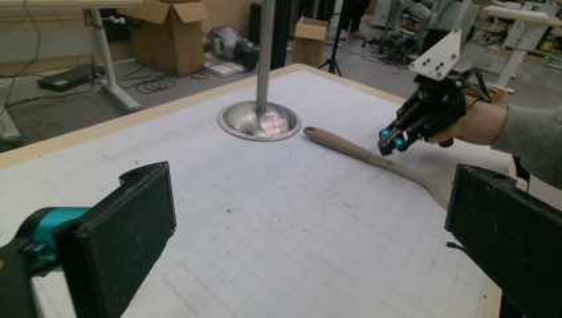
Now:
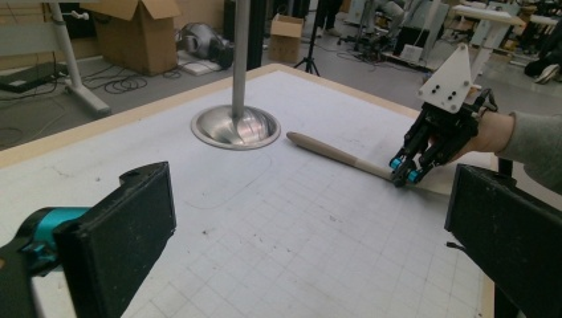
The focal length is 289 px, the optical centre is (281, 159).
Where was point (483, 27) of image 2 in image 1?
[517, 28]
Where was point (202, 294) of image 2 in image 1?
[225, 261]
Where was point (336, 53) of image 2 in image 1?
[360, 56]
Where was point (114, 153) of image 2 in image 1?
[150, 140]
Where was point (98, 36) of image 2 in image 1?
[132, 39]
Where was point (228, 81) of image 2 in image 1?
[252, 79]
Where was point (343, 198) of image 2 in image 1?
[358, 187]
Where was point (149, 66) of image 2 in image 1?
[177, 68]
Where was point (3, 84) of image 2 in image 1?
[47, 83]
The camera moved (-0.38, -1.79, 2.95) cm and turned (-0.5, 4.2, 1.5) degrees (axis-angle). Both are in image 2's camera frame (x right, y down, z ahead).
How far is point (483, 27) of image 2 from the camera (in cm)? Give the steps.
Match in image 1: (517, 28)
Lens distortion: small
Without the rotation = (517, 28) rotated by (0.5, -4.2, -1.5) degrees = (481, 27)
Parallax in x = 481 − 483 = -2 px, too small to triangulate
Depth ≈ 353.5 cm
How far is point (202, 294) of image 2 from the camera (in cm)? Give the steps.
Match in image 1: (225, 261)
Lens distortion: small
Without the rotation = (225, 261) rotated by (0.5, -4.2, -1.5) degrees = (206, 262)
Parallax in y = 262 − 294 = -32 px
Pixels from centre = 262 − 159 = 103 px
Depth = (focal length × move down − pixels from centre × move ahead) ÷ parallax = (289 × (-1.79) − 103 × 2.95) ÷ (-32) = (-517.31 − 303.85) ÷ (-32) = -821.16 ÷ (-32) = 25.7 cm
